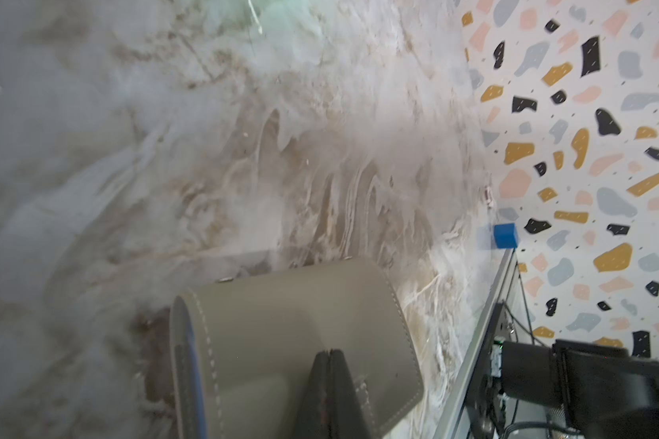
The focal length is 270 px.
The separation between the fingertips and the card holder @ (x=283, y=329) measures 2.1cm.
